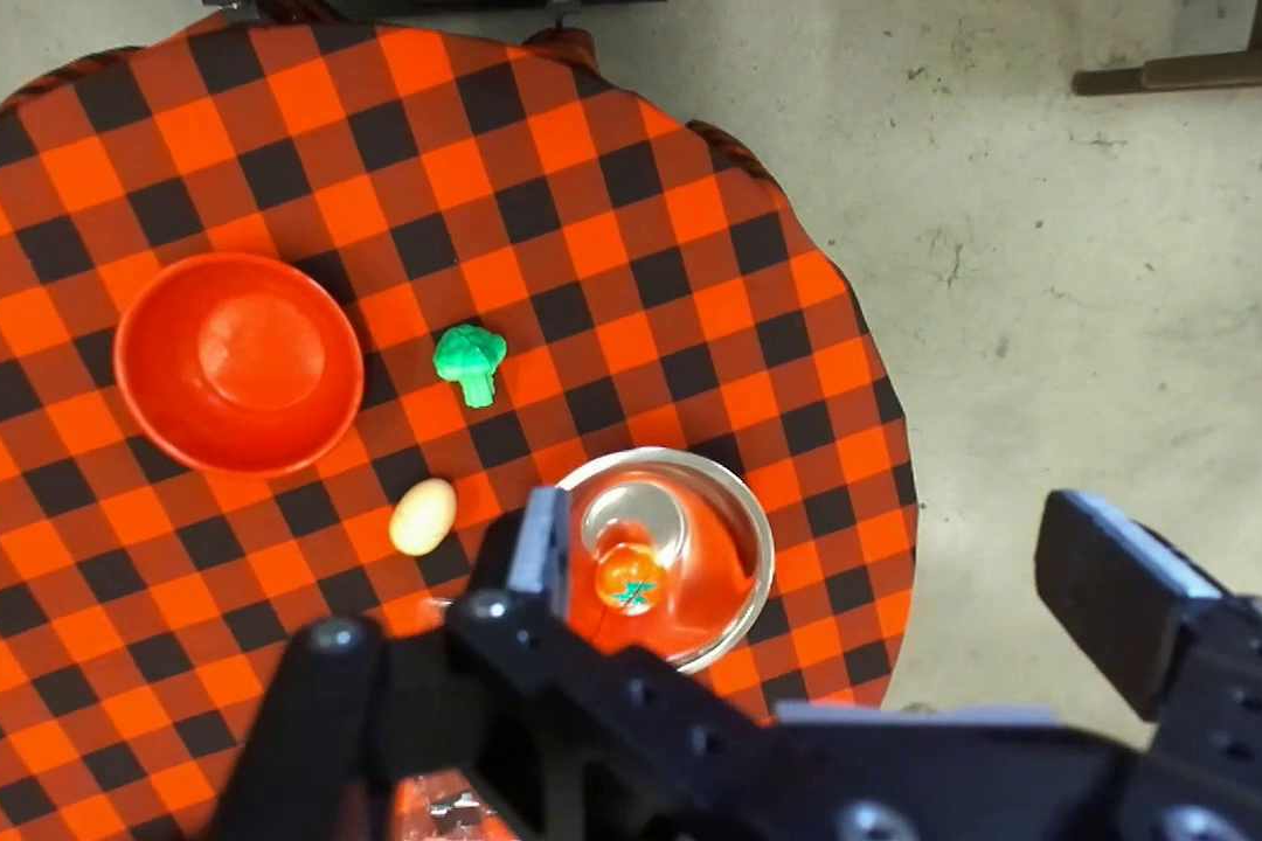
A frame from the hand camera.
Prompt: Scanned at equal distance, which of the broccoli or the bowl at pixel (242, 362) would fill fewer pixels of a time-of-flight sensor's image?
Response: the broccoli

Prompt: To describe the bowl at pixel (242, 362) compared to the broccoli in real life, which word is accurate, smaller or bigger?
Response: bigger

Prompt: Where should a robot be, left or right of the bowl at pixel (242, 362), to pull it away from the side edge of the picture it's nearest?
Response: right

